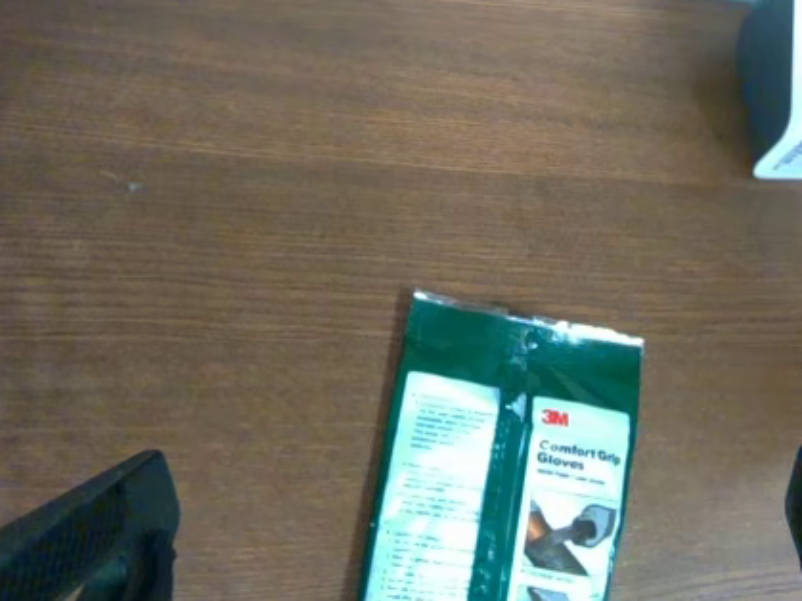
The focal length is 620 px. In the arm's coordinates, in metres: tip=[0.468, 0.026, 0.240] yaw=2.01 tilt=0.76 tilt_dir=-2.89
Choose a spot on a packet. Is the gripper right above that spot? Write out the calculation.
Packet: pixel (512, 427)
Spot straight below the gripper: (397, 456)
Gap right in the picture ≈ 0.061 m
Gap up in the picture ≈ 0.017 m
Picture right, in the arm's axes = (cos(yaw), sin(yaw)) = (cos(2.01), sin(2.01)) = (-0.425, 0.905)
Picture up, in the arm's axes = (-sin(yaw), cos(yaw)) = (-0.905, -0.425)
Move = gap right × picture right + gap up × picture up = 0.061 × (-0.425, 0.905) + 0.017 × (-0.905, -0.425) = (-0.041, 0.048) m
Goal = tip + move = (0.468, 0.026) + (-0.041, 0.048) = (0.427, 0.074) m
Length of the move = √((-0.041)² + 0.048²) = 0.063 m
Lined up (within 0.02 m)? 0.063 ≥ 0.02, so no
